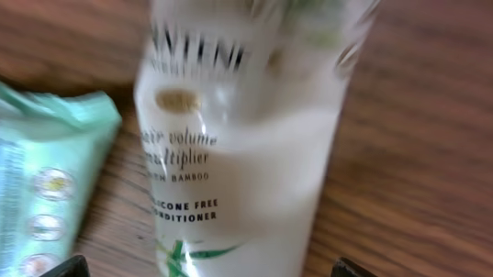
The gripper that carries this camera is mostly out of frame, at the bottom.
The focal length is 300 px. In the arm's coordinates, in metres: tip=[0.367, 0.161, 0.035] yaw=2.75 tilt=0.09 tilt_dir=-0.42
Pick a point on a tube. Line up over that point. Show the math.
Tube: pixel (229, 184)
Where the gripper would land: (213, 227)
Offset right in the image ≈ 0.006 m
Offset up in the image ≈ 0.018 m
Image right, in the arm's axes = (cos(yaw), sin(yaw)) = (cos(2.75), sin(2.75)) = (-0.924, 0.382)
Image up, in the arm's axes = (-sin(yaw), cos(yaw)) = (-0.382, -0.924)
Move = offset right * image right + offset up * image up = 0.006 * (-0.924, 0.382) + 0.018 * (-0.382, -0.924) = (-0.012, -0.014) m
New position = tip + move = (0.367, 0.161) + (-0.012, -0.014) = (0.355, 0.147) m
Length of the move = sqrt((-0.012)^2 + (-0.014)^2) = 0.018 m
Lined up before the move (within 0.02 m)? 0.018 < 0.02, so yes
